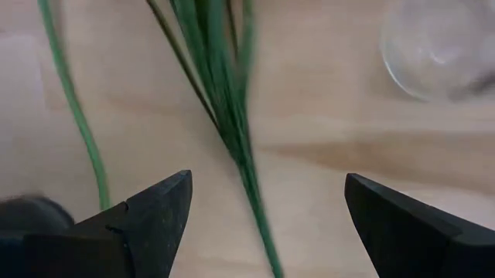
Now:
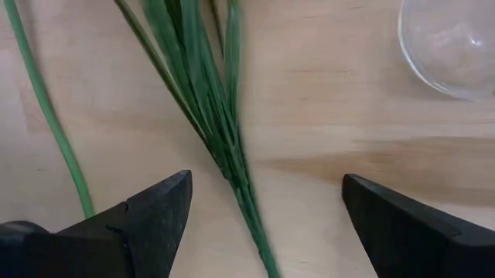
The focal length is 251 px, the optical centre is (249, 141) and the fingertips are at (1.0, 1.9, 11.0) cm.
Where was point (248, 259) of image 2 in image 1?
[248, 234]
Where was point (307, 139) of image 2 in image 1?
[304, 129]
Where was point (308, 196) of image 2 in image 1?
[303, 177]
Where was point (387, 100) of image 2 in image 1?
[369, 98]
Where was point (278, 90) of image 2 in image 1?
[281, 86]
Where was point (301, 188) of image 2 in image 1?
[298, 170]
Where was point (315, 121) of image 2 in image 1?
[311, 114]
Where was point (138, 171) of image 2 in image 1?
[151, 150]
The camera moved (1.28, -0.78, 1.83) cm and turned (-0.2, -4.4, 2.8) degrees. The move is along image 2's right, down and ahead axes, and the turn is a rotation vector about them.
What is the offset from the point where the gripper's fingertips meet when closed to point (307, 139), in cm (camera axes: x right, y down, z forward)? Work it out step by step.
In image 1: (304, 129)
Lens distortion: small
Corrected for the turn = (304, 129) rotated by (0.2, 4.4, -2.8) degrees = (324, 125)
Disparity in x = 324 - 307 = 17 px
Pixels from centre = 324 - 249 = 75 px
Depth = (focal length × move right - pixels from centre × move ahead) / disparity = (251 × 1.28 - 75 × 1.83) / 17 = (321.28 - 137.25) / 17 = 184.03 / 17 = 10.8 cm
Right of the camera = (x - centre x) × depth / focal length = (307 - 249) × 10.8 / 251 = 2.5 cm
Down from the camera = (y - centre y) × depth / focal length = (139 - 141) × 10.8 / 251 = -0.1 cm
Offset = (right, down, depth) - fingertips = (2.5, -0.1, 10.8) - (1.0, 1.9, 11.0) = (1.5, -2.0, -0.2) cm
Would the fingertips close on that exact spot? no
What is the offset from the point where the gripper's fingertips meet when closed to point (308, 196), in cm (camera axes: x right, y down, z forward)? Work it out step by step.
In image 1: (303, 177)
Lens distortion: small
Corrected for the turn = (303, 177) rotated by (0.2, 4.4, -2.8) degrees = (325, 174)
Disparity in y = 174 - 196 = -22 px
Pixels from centre = 174 - 141 = 33 px
Depth = (focal length × move down - pixels from centre × move ahead) / disparity = (251 × (-0.78) - 33 × 1.83) / (-22) = (-195.78 - 60.39) / (-22) = -256.17 / (-22) = 11.6 cm
Right of the camera = (x - centre x) × depth / focal length = (308 - 249) × 11.6 / 251 = 2.7 cm
Down from the camera = (y - centre y) × depth / focal length = (196 - 141) × 11.6 / 251 = 2.5 cm
Offset = (right, down, depth) - fingertips = (2.7, 2.5, 11.6) - (1.0, 1.9, 11.0) = (1.7, 0.6, 0.6) cm
Would the fingertips close on that exact spot? yes
